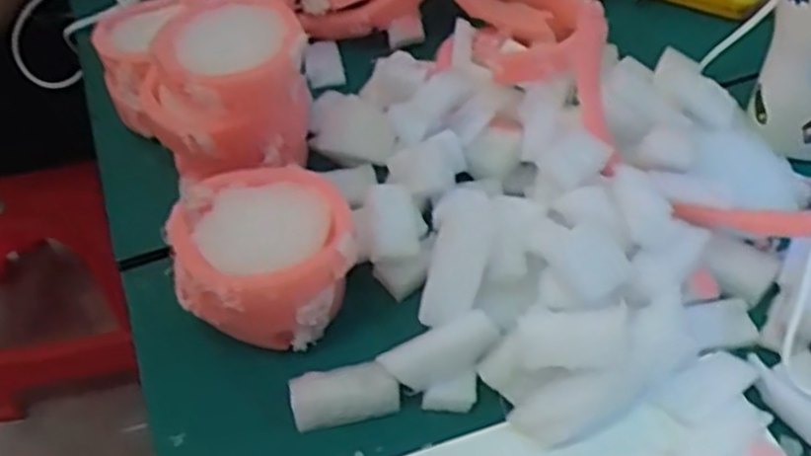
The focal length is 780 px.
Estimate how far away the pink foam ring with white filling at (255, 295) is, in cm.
48.2
